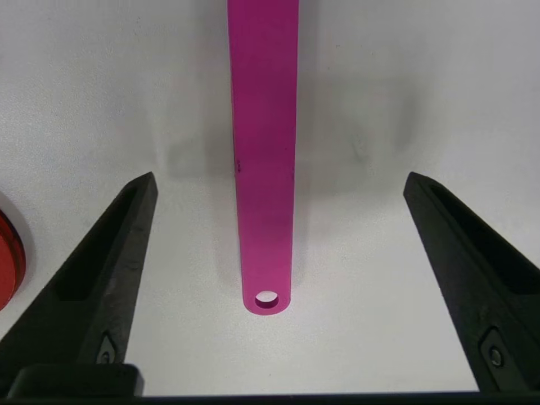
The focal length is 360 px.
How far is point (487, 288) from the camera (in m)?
0.081
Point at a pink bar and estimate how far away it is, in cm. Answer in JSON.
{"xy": [261, 18], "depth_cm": 10.1}
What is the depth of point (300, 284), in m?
0.159
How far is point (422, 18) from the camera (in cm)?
11.2
